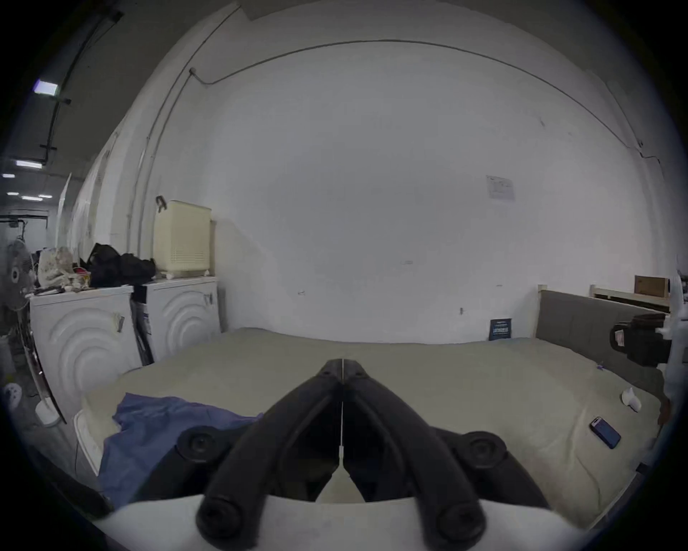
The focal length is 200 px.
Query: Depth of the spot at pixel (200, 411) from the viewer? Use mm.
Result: 406
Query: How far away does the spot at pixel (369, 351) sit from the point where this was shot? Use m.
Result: 0.997
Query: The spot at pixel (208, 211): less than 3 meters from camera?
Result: yes
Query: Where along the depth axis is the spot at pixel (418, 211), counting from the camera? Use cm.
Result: 111.5
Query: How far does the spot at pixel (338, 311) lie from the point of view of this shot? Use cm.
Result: 121.4
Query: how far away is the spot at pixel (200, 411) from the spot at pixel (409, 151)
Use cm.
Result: 161.2
